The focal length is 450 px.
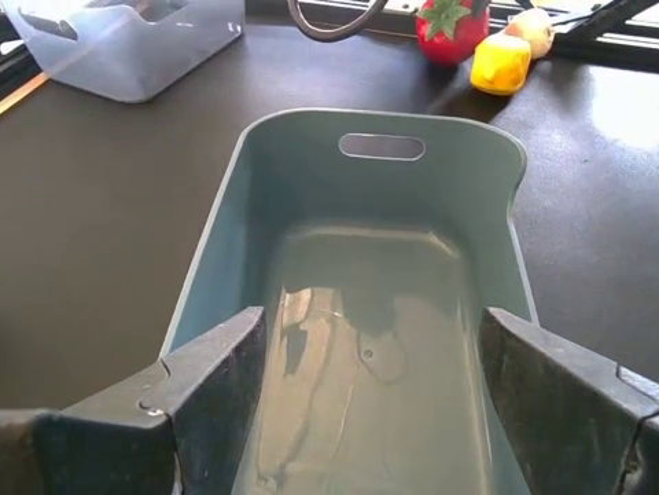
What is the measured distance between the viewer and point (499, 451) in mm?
191

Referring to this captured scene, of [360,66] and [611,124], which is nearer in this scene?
[611,124]

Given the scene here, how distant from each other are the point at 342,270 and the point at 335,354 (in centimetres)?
5.4

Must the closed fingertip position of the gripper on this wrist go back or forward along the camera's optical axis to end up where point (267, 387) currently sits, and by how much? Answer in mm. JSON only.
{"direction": "forward", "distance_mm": 108}

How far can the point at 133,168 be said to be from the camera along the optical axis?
0.33m

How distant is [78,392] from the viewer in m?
0.22

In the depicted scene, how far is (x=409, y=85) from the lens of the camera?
0.41 metres

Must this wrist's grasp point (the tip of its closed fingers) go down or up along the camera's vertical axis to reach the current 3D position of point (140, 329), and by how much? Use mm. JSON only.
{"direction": "down", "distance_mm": 24}

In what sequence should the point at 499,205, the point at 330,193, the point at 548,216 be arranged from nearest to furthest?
the point at 499,205 < the point at 330,193 < the point at 548,216

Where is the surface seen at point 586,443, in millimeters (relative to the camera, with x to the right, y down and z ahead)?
(39, 30, 66)

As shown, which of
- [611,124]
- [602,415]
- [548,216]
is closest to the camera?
[602,415]

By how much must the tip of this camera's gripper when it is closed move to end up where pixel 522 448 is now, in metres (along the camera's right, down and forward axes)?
(0.026, 0.019, -0.025)

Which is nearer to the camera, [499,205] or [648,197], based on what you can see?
[499,205]

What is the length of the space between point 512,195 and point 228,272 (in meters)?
0.15

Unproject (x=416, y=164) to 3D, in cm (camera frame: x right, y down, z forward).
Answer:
(4.9, -4.7, 25.2)

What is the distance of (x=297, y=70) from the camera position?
42.5 centimetres

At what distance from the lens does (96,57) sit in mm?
350

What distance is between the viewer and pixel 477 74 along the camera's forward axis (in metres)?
0.39

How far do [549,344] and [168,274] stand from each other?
0.751 ft

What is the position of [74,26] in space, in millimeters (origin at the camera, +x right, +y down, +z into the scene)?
(-192, -166, 335)

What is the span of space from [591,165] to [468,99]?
0.12 meters

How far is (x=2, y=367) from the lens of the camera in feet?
0.74

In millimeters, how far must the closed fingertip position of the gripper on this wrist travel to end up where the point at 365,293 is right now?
145

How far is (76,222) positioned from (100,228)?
20 mm

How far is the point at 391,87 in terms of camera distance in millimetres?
406

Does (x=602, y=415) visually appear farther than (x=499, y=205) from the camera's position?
No

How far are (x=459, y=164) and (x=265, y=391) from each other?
0.516ft
